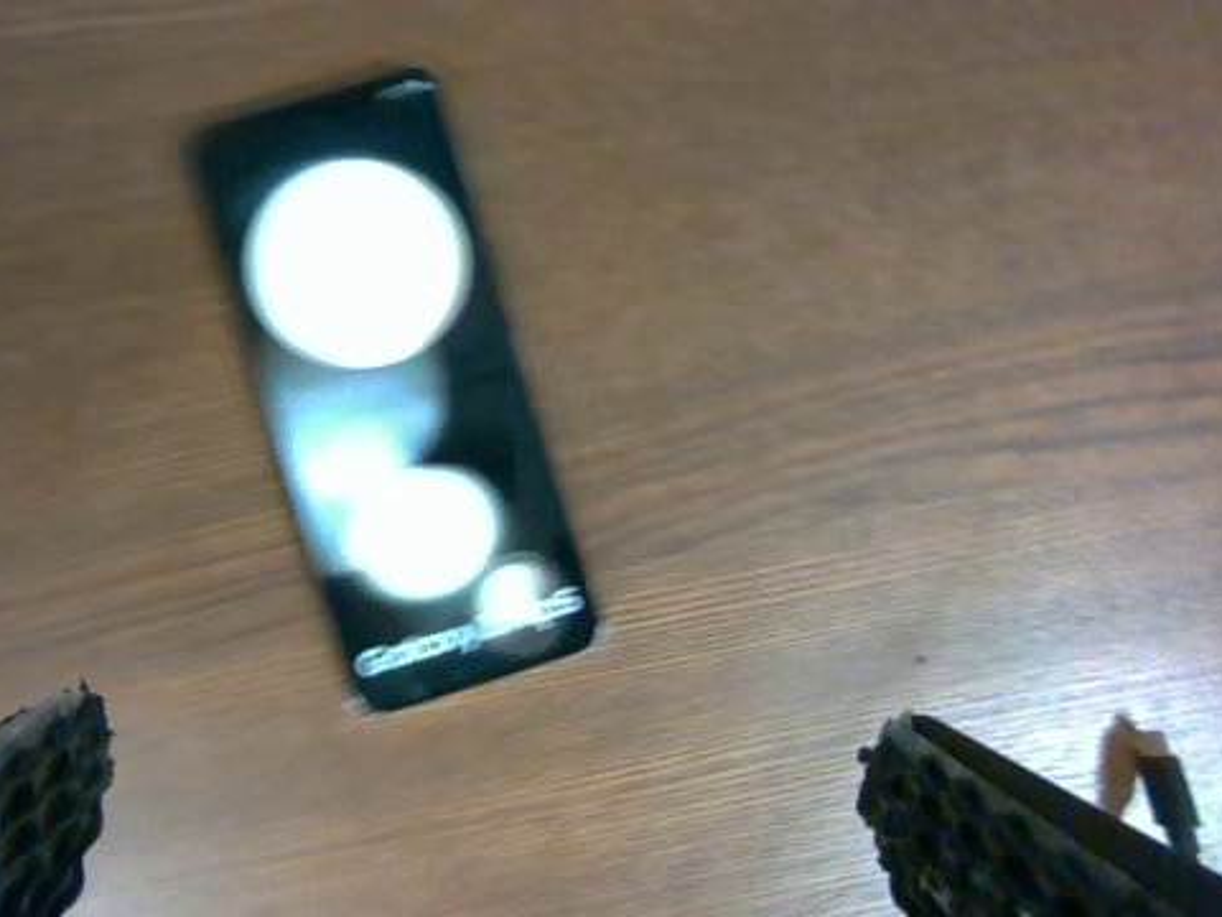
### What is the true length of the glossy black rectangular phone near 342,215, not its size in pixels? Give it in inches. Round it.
Roughly 7 in

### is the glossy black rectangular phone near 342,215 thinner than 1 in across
No

